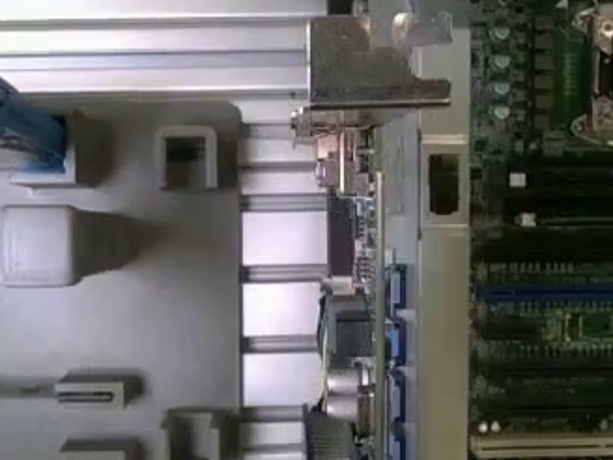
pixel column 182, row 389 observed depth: 16 inches.
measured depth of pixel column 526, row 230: 16 inches.
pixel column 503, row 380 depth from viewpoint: 16 inches.
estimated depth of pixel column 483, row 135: 16 inches.
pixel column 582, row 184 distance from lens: 16 inches.
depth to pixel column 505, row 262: 16 inches.
